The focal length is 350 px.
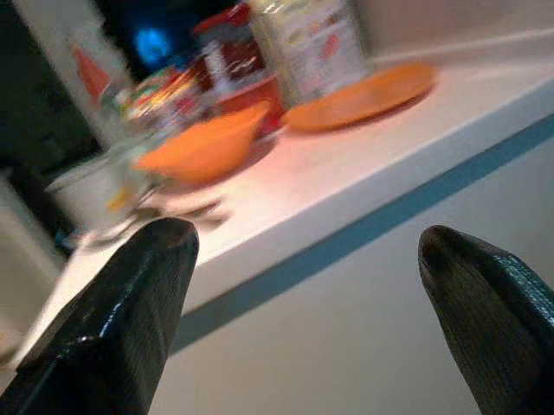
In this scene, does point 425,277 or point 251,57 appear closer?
point 425,277

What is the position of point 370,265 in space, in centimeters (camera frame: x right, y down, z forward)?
(9.2, 6.1, 35.9)

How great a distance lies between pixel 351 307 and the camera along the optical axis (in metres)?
0.369

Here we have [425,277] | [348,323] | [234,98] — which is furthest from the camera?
[234,98]

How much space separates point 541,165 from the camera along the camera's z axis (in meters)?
0.384

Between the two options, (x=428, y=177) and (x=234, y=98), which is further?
(x=234, y=98)

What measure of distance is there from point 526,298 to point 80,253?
0.436 m

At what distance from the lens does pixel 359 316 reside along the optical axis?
0.376 meters

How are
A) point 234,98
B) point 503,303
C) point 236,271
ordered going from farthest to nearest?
point 234,98, point 236,271, point 503,303

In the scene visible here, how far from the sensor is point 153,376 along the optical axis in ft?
0.237

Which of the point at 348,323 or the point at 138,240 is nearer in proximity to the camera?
the point at 138,240

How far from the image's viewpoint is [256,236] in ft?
0.958

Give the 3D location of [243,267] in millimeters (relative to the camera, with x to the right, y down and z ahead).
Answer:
(-31, 52, 298)

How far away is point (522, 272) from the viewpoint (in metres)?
0.069

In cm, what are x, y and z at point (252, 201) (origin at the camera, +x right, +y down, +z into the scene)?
(-2.7, -0.4, 34.7)

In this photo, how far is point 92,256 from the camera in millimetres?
379

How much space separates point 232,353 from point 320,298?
0.331 ft

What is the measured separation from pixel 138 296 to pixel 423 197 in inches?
13.06

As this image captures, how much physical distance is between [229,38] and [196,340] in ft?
1.892

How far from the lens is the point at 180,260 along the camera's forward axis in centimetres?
8.6

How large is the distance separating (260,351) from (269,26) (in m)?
0.478

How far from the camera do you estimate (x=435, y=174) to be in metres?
0.333

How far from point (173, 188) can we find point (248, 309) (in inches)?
9.31
